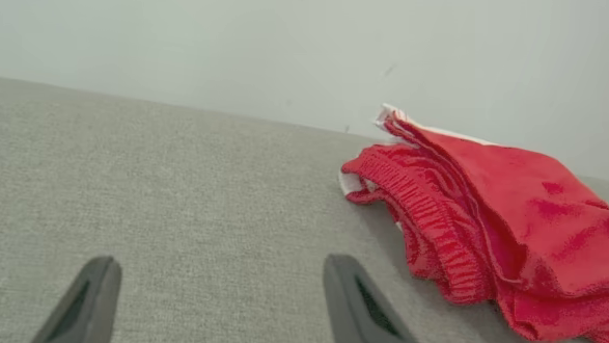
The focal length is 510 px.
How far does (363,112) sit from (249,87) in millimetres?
161

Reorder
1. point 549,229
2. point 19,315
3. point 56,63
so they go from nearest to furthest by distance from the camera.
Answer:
point 19,315, point 549,229, point 56,63

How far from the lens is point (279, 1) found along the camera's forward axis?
0.630 metres

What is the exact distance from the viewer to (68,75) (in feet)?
2.037

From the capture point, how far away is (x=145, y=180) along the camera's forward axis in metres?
0.282

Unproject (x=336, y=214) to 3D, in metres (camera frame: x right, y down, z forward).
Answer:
(0.017, 0.026, 0.305)

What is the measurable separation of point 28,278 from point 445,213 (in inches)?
7.67

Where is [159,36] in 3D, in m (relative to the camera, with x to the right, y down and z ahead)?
(-0.180, -0.167, 0.620)

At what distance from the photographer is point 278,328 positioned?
0.214m

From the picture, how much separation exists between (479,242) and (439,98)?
1.673ft

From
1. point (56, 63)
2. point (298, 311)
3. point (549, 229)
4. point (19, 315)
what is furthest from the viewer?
point (56, 63)

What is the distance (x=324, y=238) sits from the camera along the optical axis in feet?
0.917

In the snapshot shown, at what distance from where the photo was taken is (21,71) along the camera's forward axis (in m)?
0.607

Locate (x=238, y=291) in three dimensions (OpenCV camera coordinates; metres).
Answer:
(-0.030, 0.054, 0.225)

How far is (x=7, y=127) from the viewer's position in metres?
0.300

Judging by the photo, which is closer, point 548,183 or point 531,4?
point 548,183

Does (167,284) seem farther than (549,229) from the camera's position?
No

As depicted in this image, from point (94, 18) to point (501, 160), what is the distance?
1.612 feet

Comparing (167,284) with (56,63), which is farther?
(56,63)

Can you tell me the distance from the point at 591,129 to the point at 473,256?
2.126 ft

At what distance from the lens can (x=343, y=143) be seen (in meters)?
0.414

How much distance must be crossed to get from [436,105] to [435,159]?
0.472m

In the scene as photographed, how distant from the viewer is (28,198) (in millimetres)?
240
